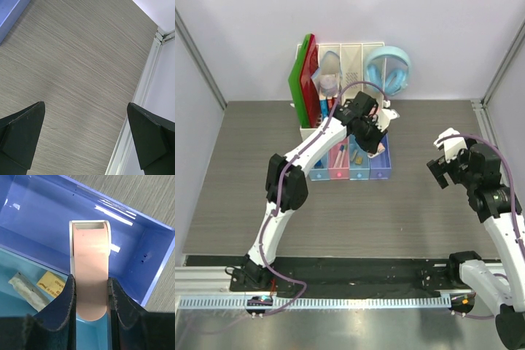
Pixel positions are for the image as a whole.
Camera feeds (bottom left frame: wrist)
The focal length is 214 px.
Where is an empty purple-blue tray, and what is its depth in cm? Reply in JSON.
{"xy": [34, 204], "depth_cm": 23.7}
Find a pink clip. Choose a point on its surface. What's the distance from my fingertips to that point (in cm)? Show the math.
Where the fingertips would meet: pixel (95, 279), depth ≈ 14.9 cm
Pink clip: pixel (89, 263), depth ≈ 13.2 cm
Forward = object depth - fingertip depth = 13.2 - 14.9 = -1.7 cm
Right of the fingertips ≈ -0.3 cm
Down from the fingertips ≈ -1.2 cm
Straight-line distance = √(forward² + right² + down²) = √((-1.7)² + (-0.3)² + (-1.2)²) = 2.1 cm
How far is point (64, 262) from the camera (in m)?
0.224
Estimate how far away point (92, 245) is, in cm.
13.0
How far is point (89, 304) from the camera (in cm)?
14.0
